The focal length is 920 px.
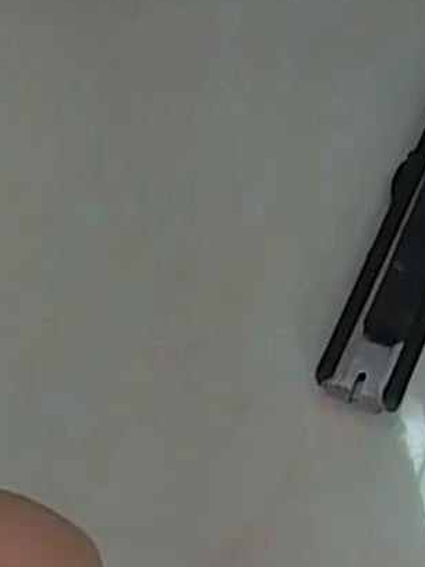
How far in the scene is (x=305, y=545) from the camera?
0.15 m

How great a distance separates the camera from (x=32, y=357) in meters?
0.17

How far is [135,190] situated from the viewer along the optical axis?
178 mm

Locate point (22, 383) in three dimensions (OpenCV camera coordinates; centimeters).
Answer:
(-3.4, 1.8, 17.0)

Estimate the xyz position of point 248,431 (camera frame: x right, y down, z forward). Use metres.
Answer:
(0.006, 0.026, 0.161)

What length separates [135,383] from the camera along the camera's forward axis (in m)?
0.17

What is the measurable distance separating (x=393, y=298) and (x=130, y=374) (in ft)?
0.16

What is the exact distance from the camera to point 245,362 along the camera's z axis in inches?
6.51

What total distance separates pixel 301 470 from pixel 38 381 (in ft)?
0.17

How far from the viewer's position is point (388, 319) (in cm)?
15.2

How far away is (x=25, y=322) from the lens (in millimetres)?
174

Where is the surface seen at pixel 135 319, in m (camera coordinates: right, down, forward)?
(-0.014, 0.007, 0.172)

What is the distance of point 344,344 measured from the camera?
6.03 inches

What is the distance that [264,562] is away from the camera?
0.15 m

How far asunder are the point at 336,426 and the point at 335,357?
0.01 m

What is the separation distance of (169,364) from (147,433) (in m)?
0.01
